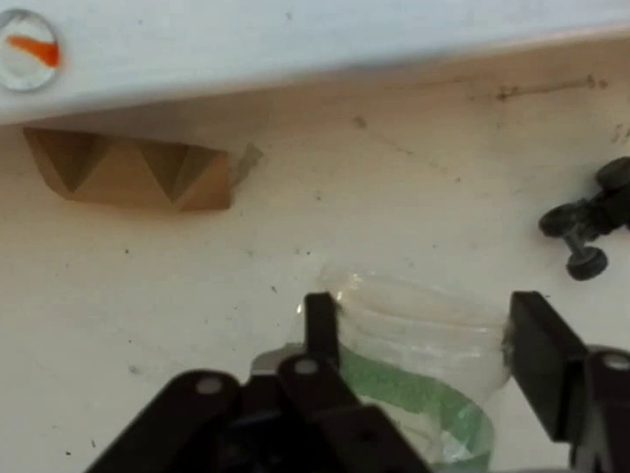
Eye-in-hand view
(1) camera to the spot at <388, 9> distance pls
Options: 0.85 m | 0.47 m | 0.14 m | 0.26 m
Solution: 0.14 m
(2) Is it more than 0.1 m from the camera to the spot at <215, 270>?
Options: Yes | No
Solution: Yes
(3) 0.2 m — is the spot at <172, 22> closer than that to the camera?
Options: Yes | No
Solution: Yes
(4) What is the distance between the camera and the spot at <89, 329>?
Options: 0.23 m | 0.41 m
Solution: 0.23 m
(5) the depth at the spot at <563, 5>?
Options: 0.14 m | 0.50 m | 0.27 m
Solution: 0.14 m
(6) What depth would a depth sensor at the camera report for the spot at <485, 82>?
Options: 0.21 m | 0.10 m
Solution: 0.21 m
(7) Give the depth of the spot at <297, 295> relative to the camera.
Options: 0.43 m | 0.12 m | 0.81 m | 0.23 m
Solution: 0.23 m
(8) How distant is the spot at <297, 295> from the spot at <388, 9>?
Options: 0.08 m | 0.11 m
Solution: 0.11 m
